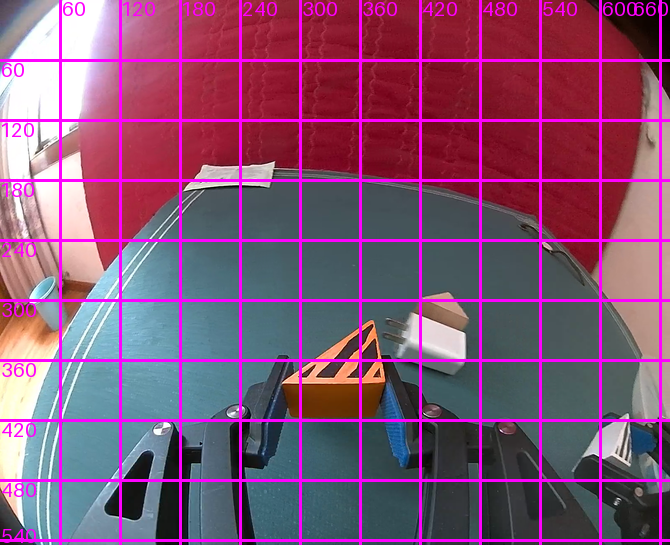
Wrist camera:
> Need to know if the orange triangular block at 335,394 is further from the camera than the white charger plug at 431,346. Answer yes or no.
No.
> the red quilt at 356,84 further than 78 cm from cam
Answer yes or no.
No.
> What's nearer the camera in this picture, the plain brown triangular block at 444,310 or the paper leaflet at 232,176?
plain brown triangular block
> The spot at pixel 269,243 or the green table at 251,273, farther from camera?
spot at pixel 269,243
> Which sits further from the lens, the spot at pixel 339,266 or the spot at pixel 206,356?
spot at pixel 339,266
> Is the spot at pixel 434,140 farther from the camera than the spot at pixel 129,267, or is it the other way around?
spot at pixel 434,140
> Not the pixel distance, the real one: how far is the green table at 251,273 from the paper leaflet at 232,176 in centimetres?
26.0
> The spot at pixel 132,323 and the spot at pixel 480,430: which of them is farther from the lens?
spot at pixel 132,323
